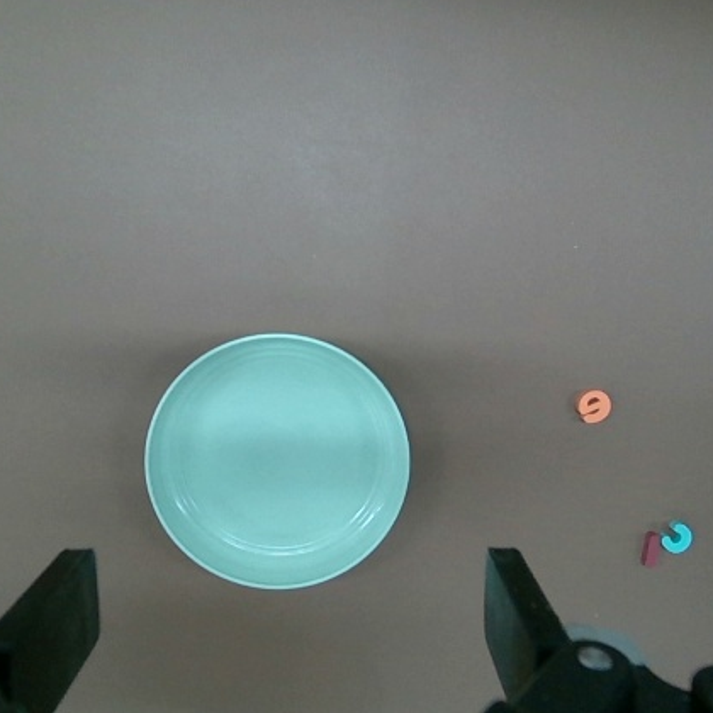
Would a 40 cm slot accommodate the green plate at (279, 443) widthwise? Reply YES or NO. YES
